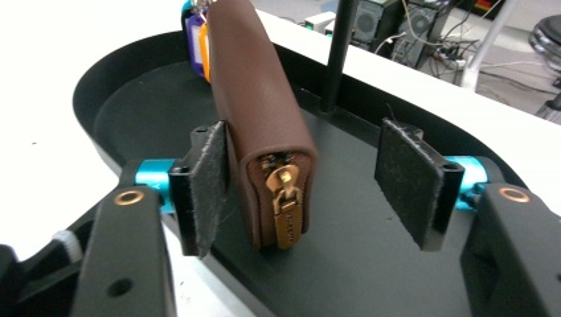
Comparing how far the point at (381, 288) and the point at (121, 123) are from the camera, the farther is the point at (121, 123).
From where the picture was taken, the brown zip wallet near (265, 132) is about 0.099m away.
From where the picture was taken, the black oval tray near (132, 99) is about 0.227m away.
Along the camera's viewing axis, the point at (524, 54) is 1.710m out.
